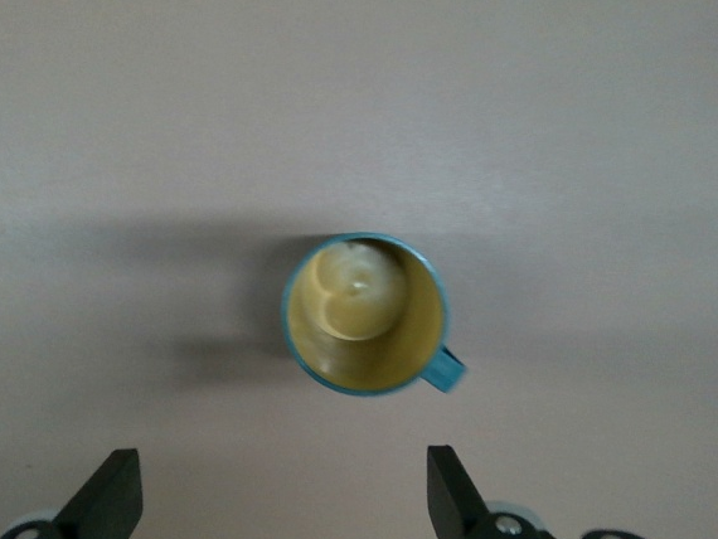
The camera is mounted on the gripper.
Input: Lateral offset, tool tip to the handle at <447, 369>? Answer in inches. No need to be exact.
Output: My estimate is 3 inches to the right.
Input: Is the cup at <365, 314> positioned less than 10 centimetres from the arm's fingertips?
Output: No
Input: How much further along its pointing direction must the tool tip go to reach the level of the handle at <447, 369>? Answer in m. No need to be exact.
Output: Approx. 0.10 metres.
